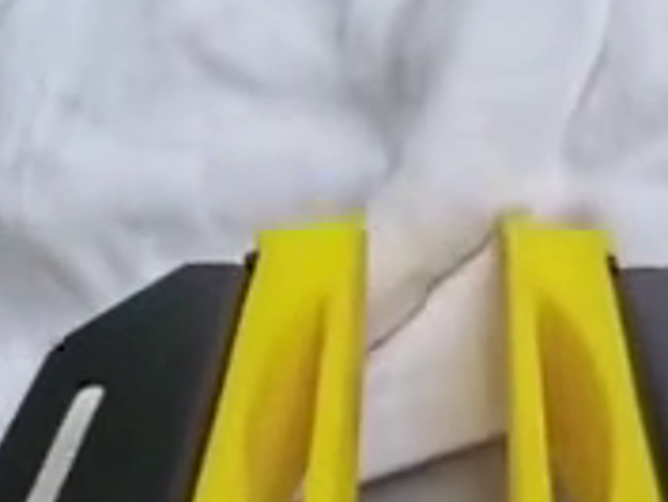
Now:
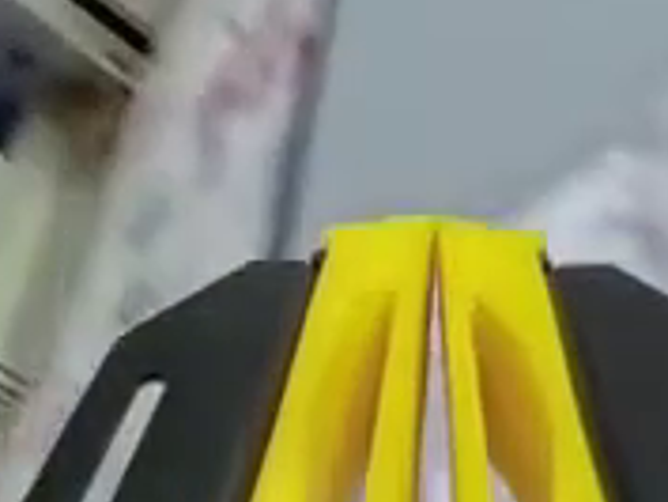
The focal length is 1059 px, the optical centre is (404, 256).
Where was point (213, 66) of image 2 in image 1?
out of view
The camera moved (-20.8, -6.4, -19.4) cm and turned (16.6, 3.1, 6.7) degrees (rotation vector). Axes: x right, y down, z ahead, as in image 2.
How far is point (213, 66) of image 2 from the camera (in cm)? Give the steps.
Same point in image 1: out of view, so can't triangulate
Depth by eye ≈ 147.4 cm
